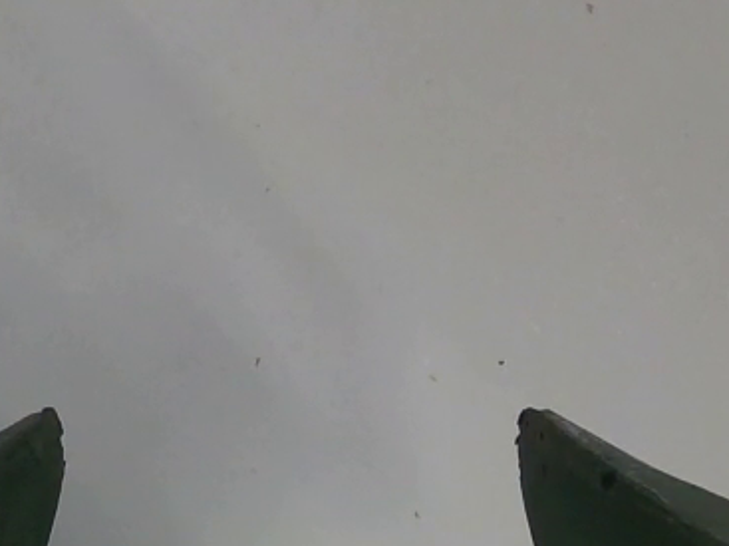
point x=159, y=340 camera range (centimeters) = 23.7
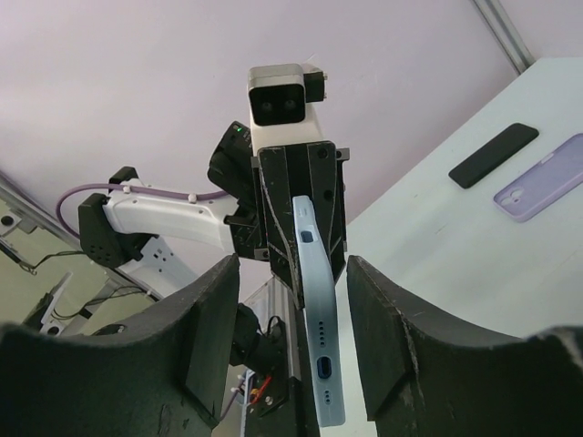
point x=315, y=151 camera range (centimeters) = 26.4
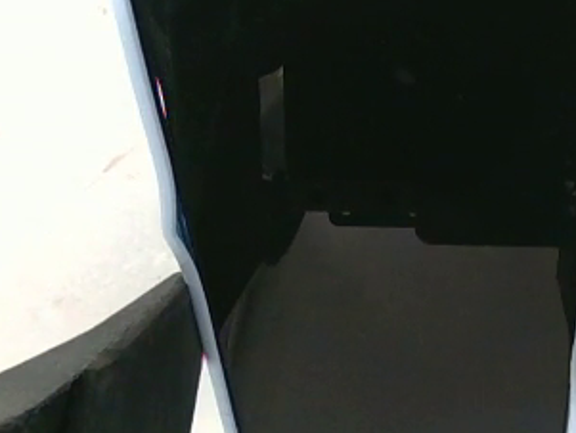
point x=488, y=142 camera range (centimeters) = 11.7
